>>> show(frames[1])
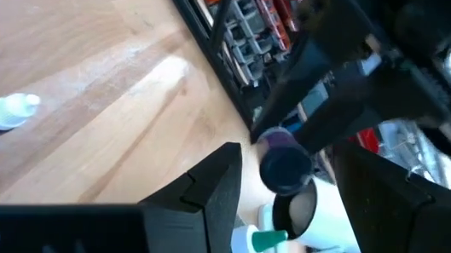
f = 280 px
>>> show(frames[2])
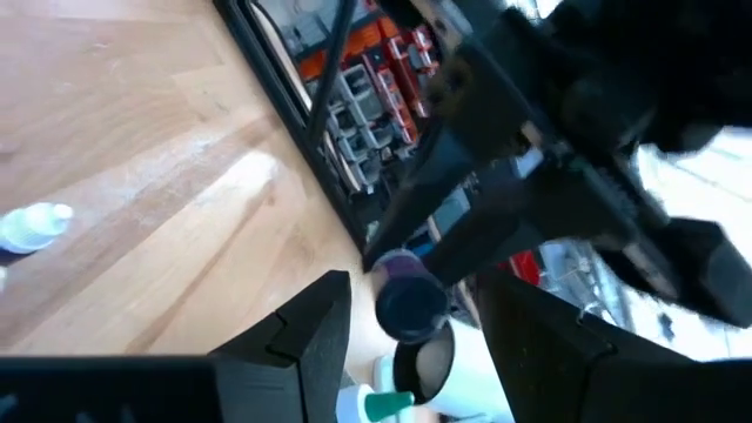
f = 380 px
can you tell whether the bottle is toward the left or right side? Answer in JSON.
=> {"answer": "left"}
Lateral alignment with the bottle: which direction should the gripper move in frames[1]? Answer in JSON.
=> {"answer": "left"}
